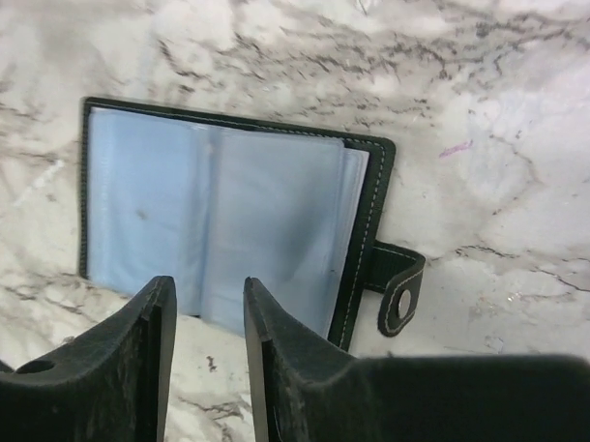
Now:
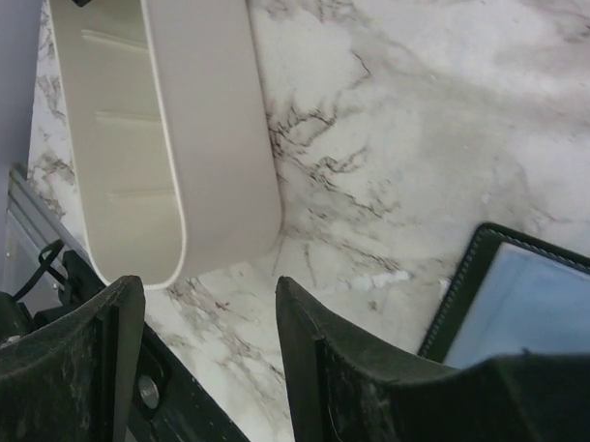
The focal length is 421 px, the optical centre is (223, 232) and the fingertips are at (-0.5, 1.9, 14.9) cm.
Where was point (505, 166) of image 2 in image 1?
[88, 52]
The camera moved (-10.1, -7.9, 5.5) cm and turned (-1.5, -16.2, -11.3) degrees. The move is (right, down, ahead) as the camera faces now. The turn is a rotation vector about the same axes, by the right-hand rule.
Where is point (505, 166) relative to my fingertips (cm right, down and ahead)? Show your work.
Same point in image 1: (88, 52)
Lens distortion: small
With the camera's turn undone = (88, 52) rotated by (1.5, 16.2, 11.3) degrees = (247, 35)
Disparity in x = 247 - 505 = -258 px
Pixels from centre = 247 - 223 = 24 px
Depth = (focal length · move right - pixels from centre · move ahead) / disparity = (421 · (-10.1) - 24 · 5.5) / (-258) = (-4252.1 - 132) / (-258) = -4384.1 / (-258) = 17.0 cm
Right of the camera ≈ 11.6 cm
Down from the camera ≈ -2.7 cm
Offset = (right, down, depth) - fingertips = (11.6, -2.7, 17.0) - (-0.5, 1.9, 14.9) = (12.1, -4.6, 2.1) cm
Would closing now pinch that exact spot? no
